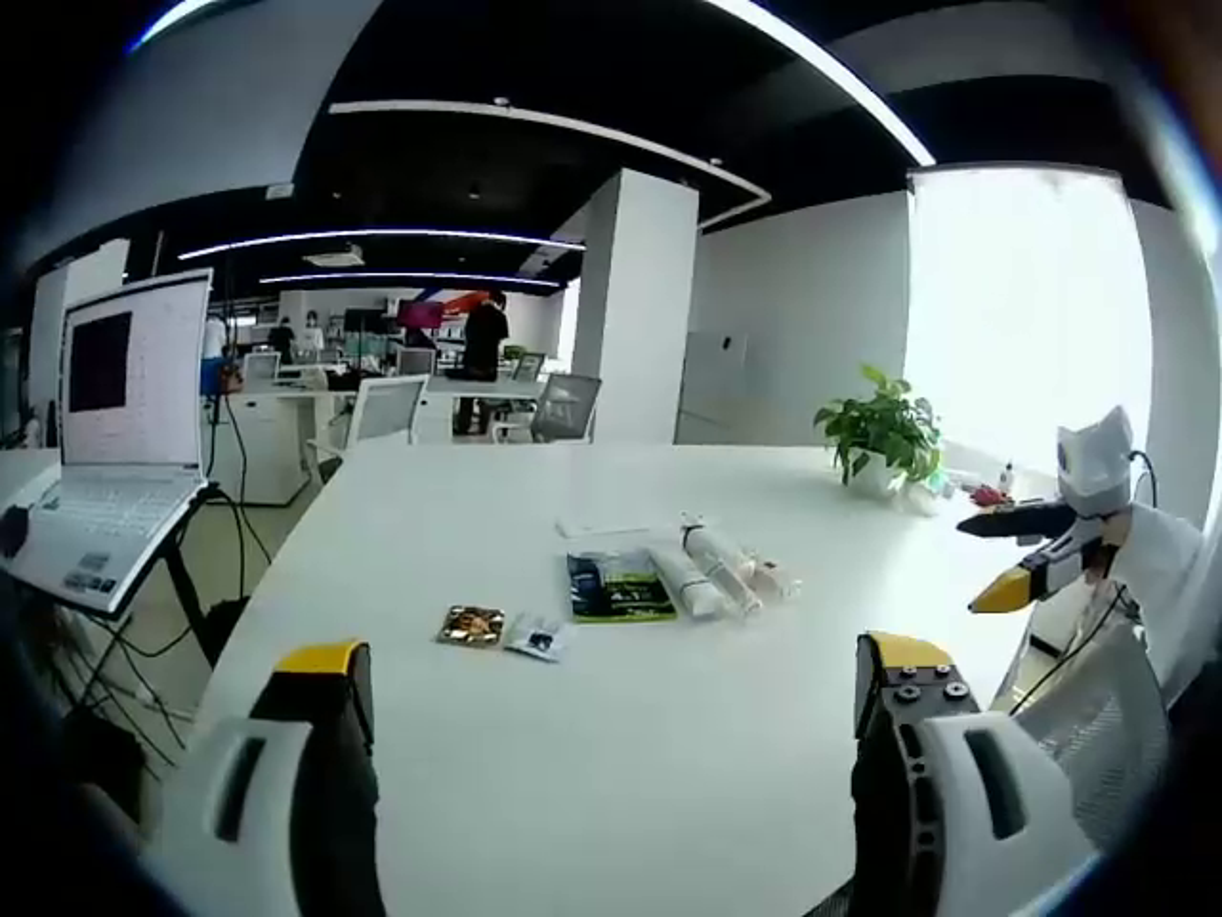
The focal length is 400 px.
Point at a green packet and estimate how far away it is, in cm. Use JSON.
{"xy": [617, 587], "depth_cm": 48.0}
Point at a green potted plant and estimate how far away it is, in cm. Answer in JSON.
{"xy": [884, 438], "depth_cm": 90.4}
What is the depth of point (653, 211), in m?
2.777
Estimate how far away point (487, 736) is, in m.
0.245
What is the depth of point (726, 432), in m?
3.653
